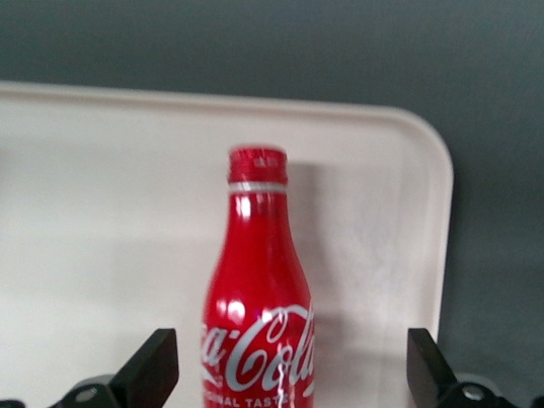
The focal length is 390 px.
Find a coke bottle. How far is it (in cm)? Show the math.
Pixel: (258, 314)
Opposite edges: (208, 295), (310, 295)
Span in the image = 310 - 208 = 102 px
Real span: about 4.6 cm
Depth = focal length * real span / span in the image = 390 * 4.6 / 102 = 17.6 cm
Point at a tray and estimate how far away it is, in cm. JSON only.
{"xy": [380, 212], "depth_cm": 21.0}
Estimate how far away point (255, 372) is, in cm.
16.2
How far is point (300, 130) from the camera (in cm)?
21.8
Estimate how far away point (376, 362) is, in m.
0.206
